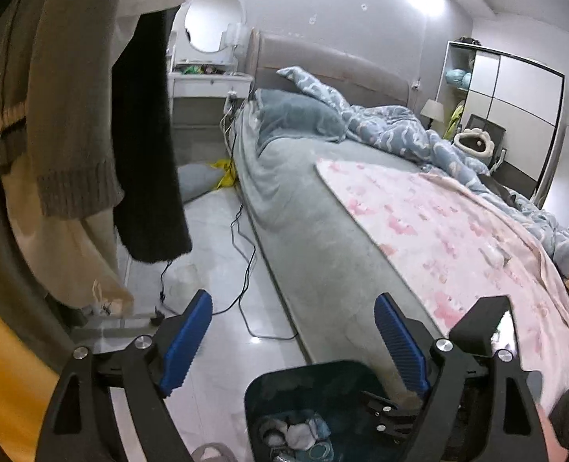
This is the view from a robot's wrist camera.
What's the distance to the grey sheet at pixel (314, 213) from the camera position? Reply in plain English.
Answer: Roughly 21.8 inches from the viewpoint.
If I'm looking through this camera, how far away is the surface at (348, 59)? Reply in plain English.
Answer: That's 59.7 inches.
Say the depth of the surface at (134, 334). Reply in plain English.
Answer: 22.4 inches, roughly.
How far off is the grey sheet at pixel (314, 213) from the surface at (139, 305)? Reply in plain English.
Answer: roughly 24.2 inches
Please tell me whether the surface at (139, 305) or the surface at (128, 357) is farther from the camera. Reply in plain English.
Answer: The surface at (139, 305) lies farther out.
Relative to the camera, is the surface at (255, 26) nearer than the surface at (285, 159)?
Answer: No.
